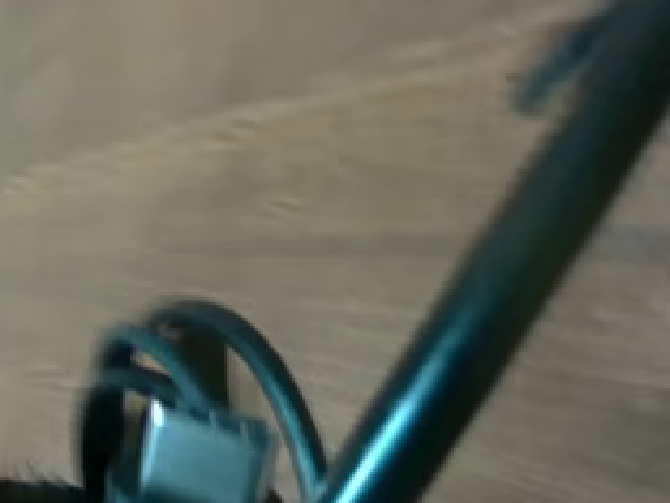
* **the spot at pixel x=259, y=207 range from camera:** 41.8 cm.
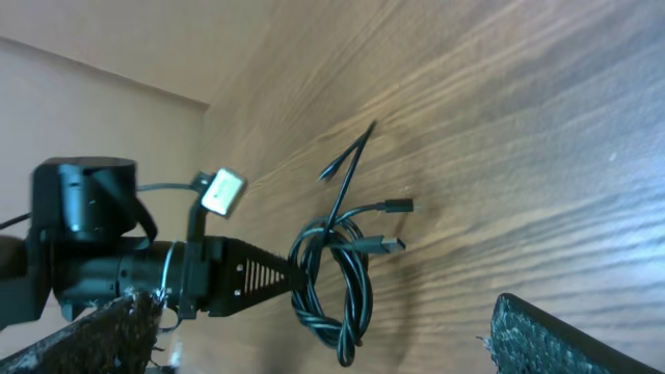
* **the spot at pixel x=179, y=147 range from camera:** 106.2 cm.
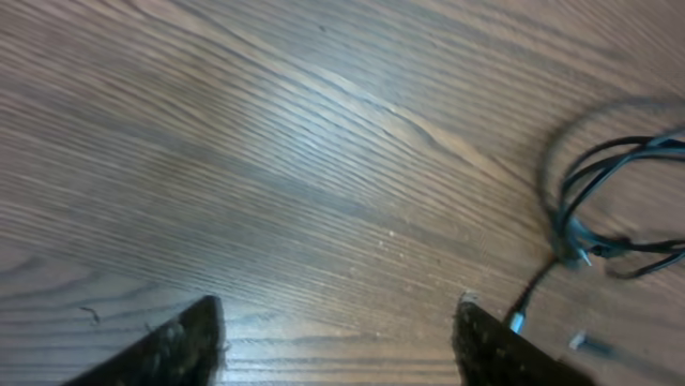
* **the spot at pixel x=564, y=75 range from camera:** 27.2 cm.
